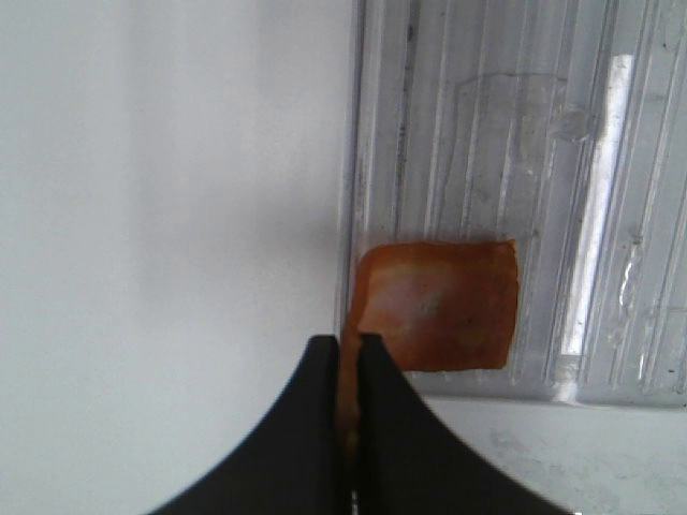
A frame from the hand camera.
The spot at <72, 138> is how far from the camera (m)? Somewhere near 0.159 metres.
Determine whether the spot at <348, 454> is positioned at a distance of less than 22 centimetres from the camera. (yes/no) yes
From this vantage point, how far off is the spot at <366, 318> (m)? 0.165 metres or so.
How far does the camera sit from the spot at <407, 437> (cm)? The depth is 7.7 centimetres.
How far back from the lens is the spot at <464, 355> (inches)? Around 6.7 inches.
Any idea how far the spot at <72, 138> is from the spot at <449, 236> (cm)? Just about 11.8 centimetres.
